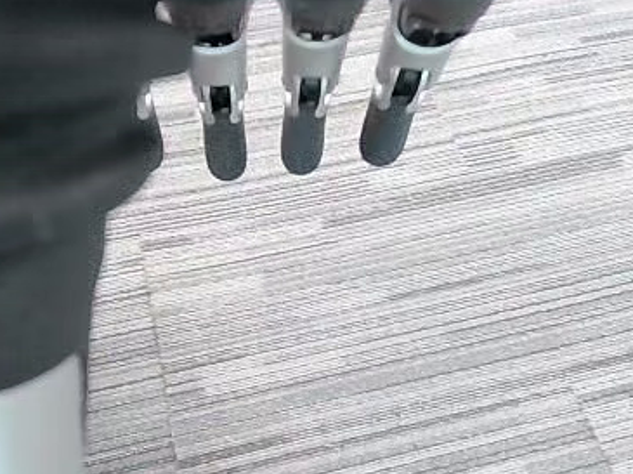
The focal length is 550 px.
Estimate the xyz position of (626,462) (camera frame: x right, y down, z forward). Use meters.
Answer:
(0.283, 0.212, 0.553)

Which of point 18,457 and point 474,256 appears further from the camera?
point 474,256

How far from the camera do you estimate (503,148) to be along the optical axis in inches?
28.93

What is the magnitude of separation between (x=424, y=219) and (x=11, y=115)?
63.1 cm

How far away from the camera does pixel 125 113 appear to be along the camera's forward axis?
6.3cm

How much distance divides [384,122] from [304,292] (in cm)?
43.2

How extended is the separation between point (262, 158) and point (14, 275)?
0.627 m

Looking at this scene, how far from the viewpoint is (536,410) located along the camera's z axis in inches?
22.28

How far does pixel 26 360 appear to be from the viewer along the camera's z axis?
61 millimetres

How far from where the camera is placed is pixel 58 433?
0.069 m

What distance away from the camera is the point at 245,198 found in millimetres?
641

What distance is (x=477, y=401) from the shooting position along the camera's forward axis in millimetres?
560

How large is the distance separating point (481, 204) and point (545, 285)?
0.114m

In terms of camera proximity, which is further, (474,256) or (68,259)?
(474,256)

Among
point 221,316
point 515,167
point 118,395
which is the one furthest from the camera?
point 515,167

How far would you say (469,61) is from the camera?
80.1 cm

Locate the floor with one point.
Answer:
[451, 395]

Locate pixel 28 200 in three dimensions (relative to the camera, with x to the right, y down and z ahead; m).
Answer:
(-0.030, -0.004, 0.053)
